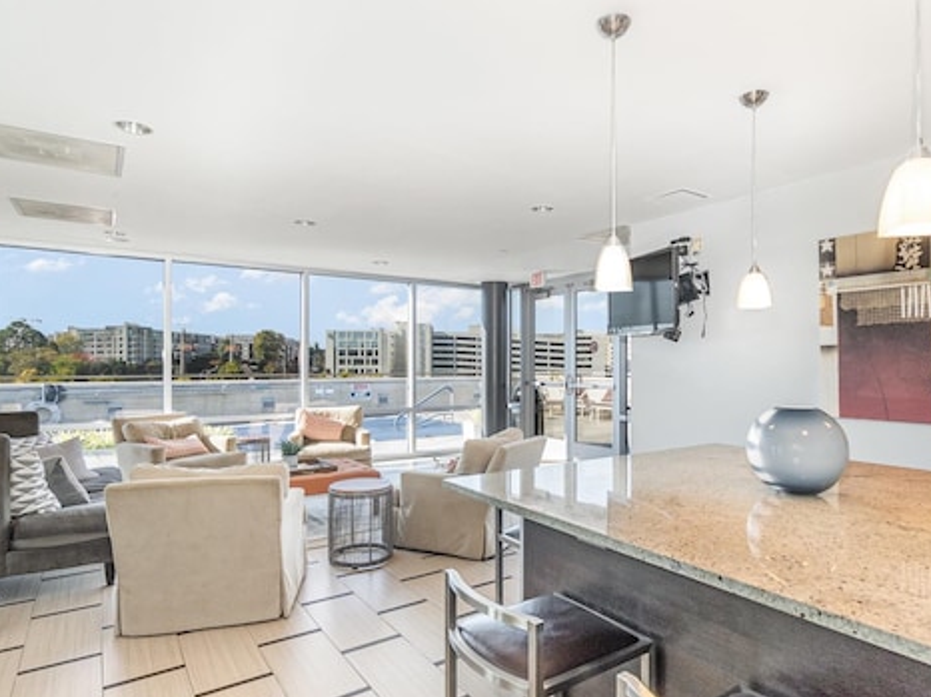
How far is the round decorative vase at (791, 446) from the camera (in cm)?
174.1
